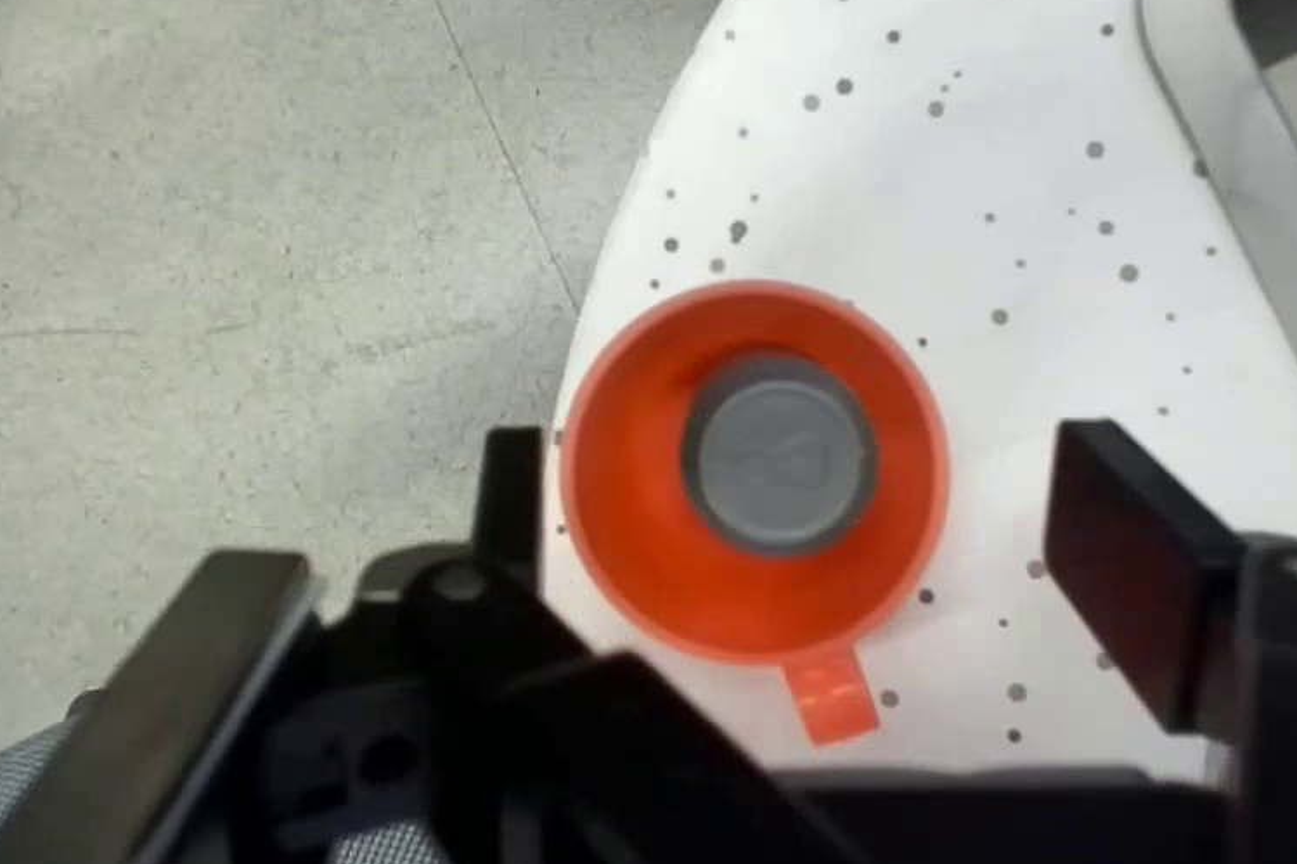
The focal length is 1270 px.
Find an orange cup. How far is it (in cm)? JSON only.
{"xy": [619, 489], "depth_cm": 19.1}
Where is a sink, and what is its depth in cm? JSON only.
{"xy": [1290, 227], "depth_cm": 20.6}
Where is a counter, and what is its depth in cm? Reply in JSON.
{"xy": [961, 160], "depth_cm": 21.8}
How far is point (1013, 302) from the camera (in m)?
0.216
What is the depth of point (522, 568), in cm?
12.7
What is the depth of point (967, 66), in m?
0.218
